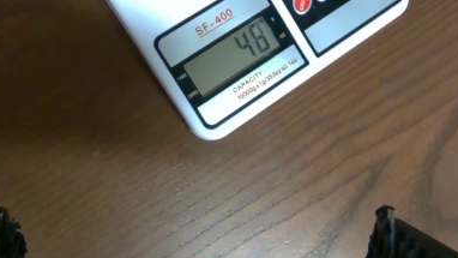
Operator: can you tell me if the scale at column 247, row 5 is down or up from the display in the picture?
Robot: Up.
Operator: The display narrower than 2 in?
Robot: Yes.
